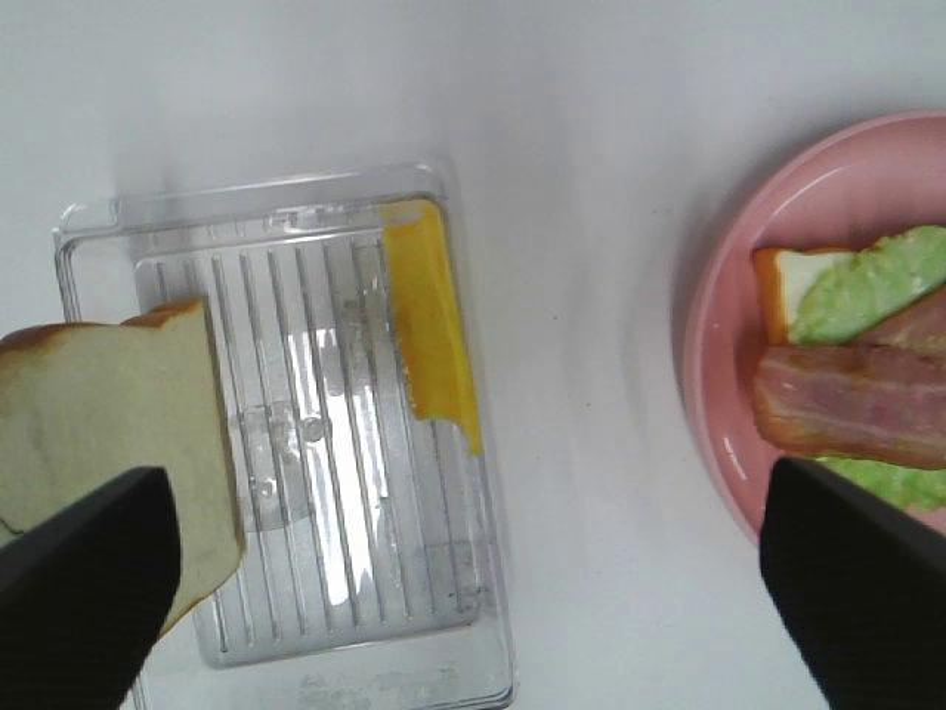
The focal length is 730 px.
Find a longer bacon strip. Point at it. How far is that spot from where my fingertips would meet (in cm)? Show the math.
Where the fingertips would meet: at (469, 514), depth ≈ 12.1 cm
Longer bacon strip: at (862, 403), depth ≈ 28.4 cm
Ahead = object depth − fingertip depth = 28.4 − 12.1 = 16.3 cm
Right of the fingertips ≈ 15.1 cm
Down from the fingertips ≈ -0.1 cm
Total distance = √(ahead² + right² + down²) = √(16.3² + 15.1² + (-0.1)²) = 22.2 cm
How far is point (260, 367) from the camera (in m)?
0.300
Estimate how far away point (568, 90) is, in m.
0.307
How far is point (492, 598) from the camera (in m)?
0.311
